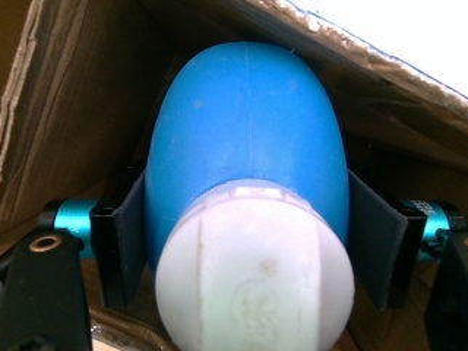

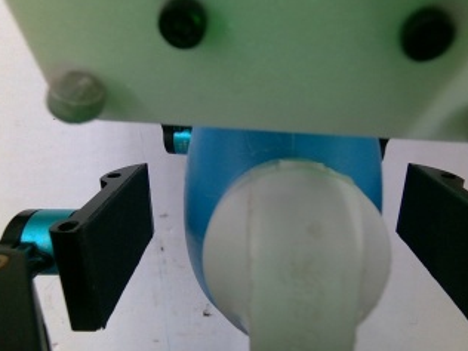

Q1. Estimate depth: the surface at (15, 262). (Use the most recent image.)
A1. Roughly 3.2 inches.

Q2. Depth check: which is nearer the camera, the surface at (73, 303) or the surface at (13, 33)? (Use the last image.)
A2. Going with the surface at (73, 303).

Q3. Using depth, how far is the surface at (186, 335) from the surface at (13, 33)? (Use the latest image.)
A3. Approximately 12.6 inches.

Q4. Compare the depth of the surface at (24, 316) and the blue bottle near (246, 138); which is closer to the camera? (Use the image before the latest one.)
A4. That would be the surface at (24, 316).

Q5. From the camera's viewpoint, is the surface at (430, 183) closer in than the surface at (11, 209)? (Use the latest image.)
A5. yes

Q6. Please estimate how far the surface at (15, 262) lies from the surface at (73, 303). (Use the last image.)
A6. 0.8 inches or so.

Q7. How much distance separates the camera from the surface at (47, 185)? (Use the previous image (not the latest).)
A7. Roughly 4.4 inches.

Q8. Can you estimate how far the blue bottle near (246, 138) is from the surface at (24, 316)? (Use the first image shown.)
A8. roughly 2.2 inches

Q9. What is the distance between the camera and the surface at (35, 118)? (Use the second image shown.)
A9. The surface at (35, 118) sits about 11.7 inches away.

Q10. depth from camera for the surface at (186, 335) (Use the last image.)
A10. 12.3 inches from the camera.

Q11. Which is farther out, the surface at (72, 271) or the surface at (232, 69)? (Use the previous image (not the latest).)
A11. The surface at (232, 69) is further.

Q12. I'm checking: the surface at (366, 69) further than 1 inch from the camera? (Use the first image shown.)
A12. yes

